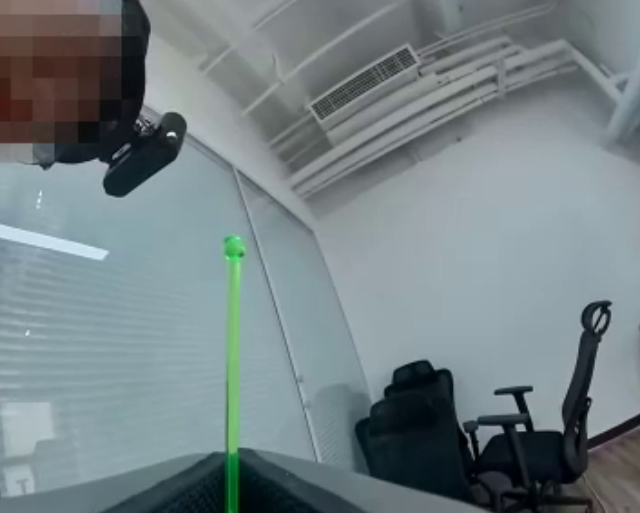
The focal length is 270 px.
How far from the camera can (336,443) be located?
3.584 feet

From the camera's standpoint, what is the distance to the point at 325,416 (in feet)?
3.669

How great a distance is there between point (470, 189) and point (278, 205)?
1.627 m

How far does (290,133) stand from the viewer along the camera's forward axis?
2.521 m

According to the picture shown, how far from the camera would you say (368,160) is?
2.464 m

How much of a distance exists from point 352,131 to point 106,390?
237.6 centimetres

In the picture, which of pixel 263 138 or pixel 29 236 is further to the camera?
pixel 263 138

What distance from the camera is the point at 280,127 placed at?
8.791 feet

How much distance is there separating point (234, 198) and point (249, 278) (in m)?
0.474

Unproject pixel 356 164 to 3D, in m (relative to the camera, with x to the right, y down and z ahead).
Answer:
(0.325, -0.791, 2.448)

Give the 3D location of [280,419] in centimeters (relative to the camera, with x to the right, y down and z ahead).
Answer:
(-11.1, 54.3, 81.5)

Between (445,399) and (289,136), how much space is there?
2369 millimetres

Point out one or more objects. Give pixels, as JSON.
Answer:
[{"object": "stick", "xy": [232, 381]}]

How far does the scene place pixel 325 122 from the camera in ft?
7.019

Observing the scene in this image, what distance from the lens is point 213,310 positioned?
2.565 ft

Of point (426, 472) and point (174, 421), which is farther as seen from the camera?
point (426, 472)

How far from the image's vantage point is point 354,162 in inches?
95.19

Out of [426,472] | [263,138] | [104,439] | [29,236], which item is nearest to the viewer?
[104,439]
